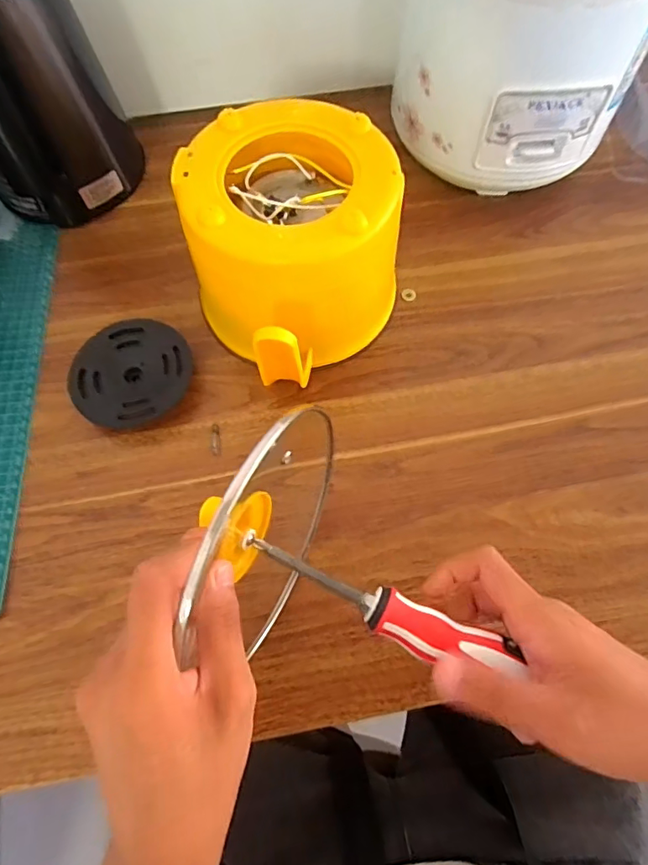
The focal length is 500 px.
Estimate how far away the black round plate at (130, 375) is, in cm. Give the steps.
Endpoints: (68, 375), (193, 375)
Real size: about 10.1 cm
Apparent size = 193 - 68 = 125 px
Distance from the camera = focal length * real size / apparent size = 500 * 10.1 / 125 = 40.4 cm
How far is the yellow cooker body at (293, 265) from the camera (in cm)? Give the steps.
Endpoints: (301, 99), (301, 386)
Real size: about 22.2 cm
Apparent size = 386 - 99 = 287 px
Distance from the camera = focal length * real size / apparent size = 500 * 22.2 / 287 = 38.7 cm
